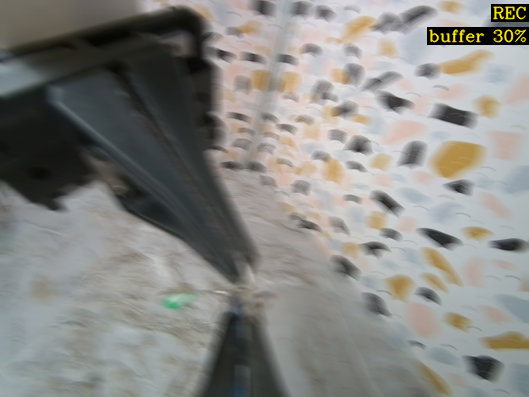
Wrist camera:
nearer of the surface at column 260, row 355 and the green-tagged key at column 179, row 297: The surface at column 260, row 355
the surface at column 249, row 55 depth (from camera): 73 centimetres
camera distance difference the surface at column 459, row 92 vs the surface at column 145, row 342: 9 centimetres
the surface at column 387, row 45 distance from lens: 50 centimetres
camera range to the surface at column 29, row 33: 7 centimetres
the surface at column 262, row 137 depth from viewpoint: 89 centimetres
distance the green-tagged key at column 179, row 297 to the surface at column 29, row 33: 42 centimetres
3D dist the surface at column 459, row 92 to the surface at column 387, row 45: 18 centimetres
